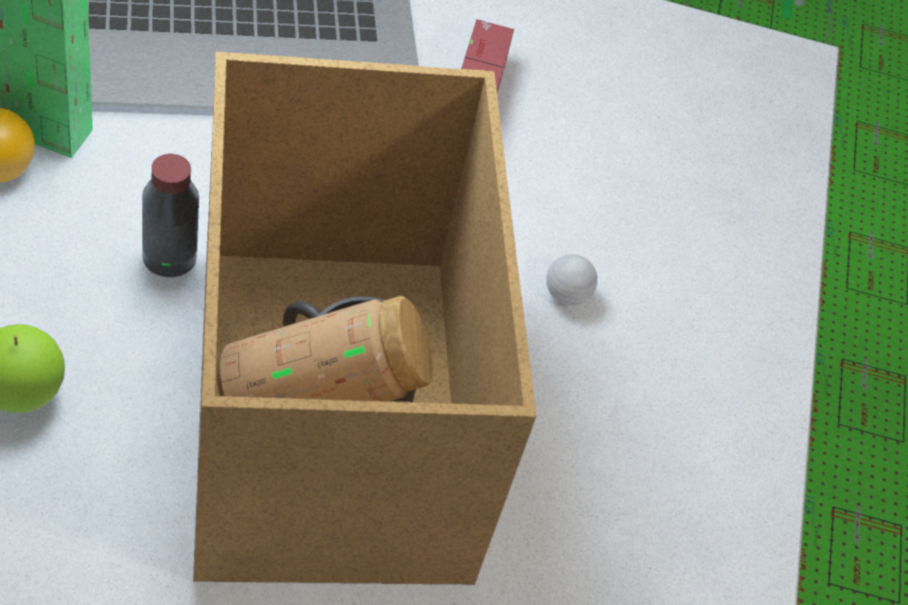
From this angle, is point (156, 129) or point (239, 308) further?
point (156, 129)

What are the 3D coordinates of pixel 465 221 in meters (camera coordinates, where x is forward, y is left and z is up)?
(1.133, -0.009, 0.061)

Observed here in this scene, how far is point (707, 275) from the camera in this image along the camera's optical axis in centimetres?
129.4

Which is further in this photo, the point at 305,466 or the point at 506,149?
the point at 506,149

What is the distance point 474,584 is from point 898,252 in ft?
5.163

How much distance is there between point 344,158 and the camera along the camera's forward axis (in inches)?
44.73

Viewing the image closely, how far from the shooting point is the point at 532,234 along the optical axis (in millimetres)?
1290

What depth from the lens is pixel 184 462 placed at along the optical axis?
109.7 cm

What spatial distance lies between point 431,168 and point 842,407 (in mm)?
1257

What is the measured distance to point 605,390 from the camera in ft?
3.934

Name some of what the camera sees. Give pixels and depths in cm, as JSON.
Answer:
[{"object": "jar", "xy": [333, 356], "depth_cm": 97.3}, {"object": "ball", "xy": [571, 279], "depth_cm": 121.6}]

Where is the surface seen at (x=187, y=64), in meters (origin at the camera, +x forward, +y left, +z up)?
(1.333, 0.238, 0.213)

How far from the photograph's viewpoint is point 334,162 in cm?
113.9

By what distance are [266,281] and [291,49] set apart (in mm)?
266

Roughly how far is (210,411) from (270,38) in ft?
1.919

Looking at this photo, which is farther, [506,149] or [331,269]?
[506,149]

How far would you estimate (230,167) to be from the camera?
1.136m

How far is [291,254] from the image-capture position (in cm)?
122.2
